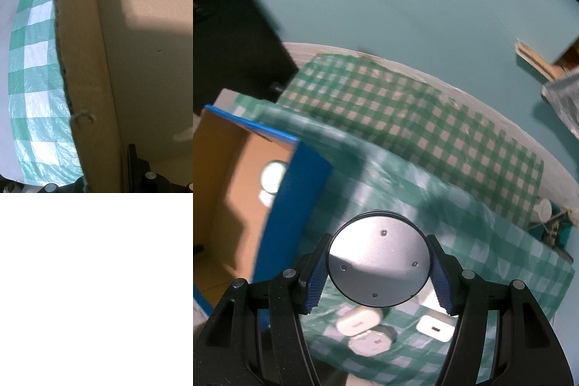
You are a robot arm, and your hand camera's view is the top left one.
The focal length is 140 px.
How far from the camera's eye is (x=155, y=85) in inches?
5.75

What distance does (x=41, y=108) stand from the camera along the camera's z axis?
18.5 cm

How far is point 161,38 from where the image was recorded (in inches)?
5.50

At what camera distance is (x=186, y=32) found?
132 millimetres

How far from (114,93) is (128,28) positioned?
0.249 ft

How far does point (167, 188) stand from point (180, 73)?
126 millimetres

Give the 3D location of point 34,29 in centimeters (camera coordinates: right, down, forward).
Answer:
(-9.7, -10.2, 18.6)

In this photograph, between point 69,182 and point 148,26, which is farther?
point 69,182

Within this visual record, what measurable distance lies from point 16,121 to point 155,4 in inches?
9.75

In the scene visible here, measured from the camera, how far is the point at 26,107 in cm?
18.9

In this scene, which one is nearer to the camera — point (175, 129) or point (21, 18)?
point (175, 129)

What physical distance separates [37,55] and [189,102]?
206 mm

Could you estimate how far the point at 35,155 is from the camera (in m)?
0.189

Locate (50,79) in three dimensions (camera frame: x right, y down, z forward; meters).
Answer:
(-0.062, -0.024, 0.182)

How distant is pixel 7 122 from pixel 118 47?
0.199 m

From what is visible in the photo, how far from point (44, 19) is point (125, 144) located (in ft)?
0.687

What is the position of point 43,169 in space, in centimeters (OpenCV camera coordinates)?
(-8.7, 10.8, 18.8)

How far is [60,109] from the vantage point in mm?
181

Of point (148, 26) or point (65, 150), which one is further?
point (65, 150)

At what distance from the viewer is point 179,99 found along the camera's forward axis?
142 mm

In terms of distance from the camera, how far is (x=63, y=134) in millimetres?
181
